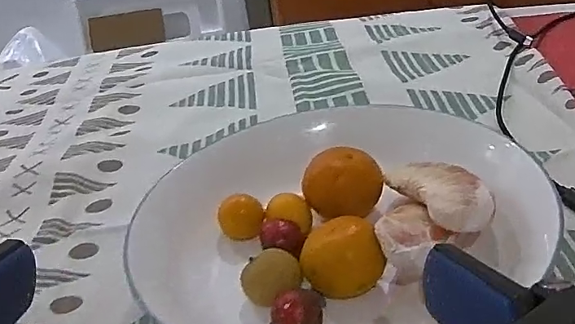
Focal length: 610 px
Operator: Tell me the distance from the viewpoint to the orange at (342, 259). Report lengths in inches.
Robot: About 10.1 inches.
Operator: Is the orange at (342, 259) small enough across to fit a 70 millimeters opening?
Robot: Yes.
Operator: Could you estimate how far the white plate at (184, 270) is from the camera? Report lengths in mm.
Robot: About 289 millimeters.
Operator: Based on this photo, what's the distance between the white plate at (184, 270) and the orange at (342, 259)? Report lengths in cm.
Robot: About 8.0 centimeters.
